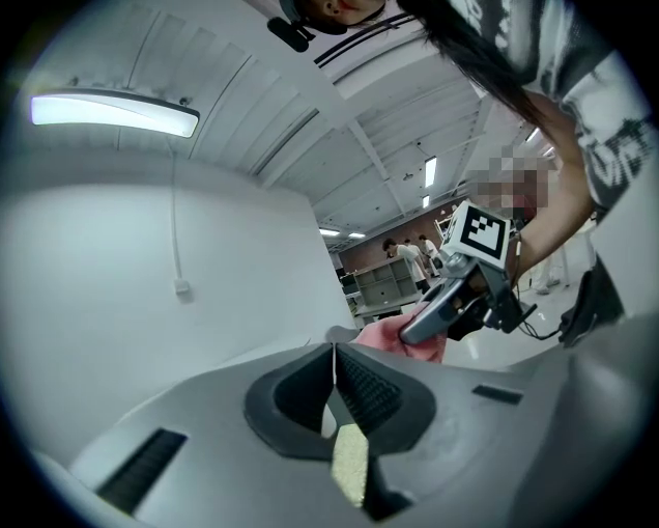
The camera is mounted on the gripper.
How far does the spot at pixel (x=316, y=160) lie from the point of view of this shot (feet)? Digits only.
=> 6.5
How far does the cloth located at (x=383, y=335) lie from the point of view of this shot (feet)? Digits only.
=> 0.6
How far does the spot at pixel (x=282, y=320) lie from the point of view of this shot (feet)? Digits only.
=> 4.7
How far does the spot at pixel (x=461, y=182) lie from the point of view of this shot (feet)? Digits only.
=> 12.3
